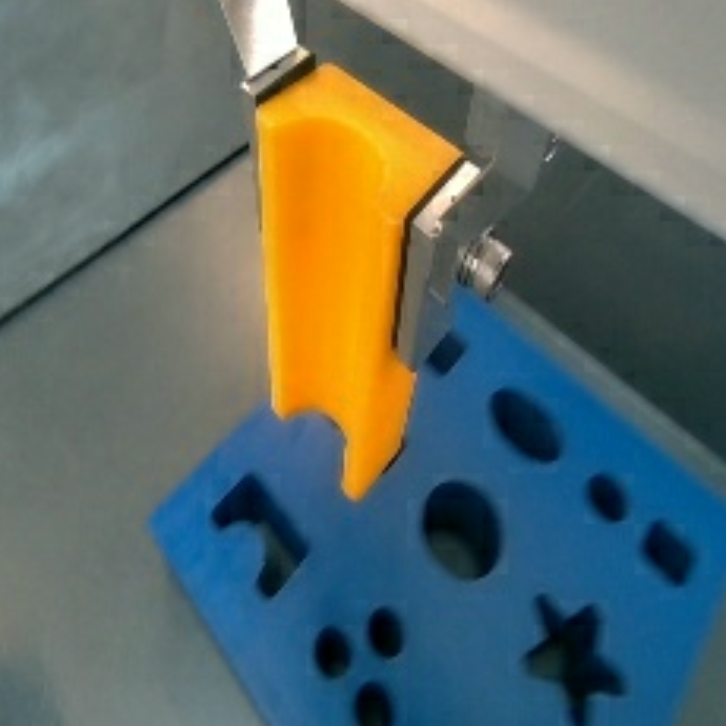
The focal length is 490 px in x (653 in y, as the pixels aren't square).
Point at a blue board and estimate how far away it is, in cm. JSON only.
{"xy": [531, 585], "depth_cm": 24.2}
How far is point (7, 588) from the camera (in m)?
0.296
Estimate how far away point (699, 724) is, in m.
0.257
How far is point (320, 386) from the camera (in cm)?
17.6
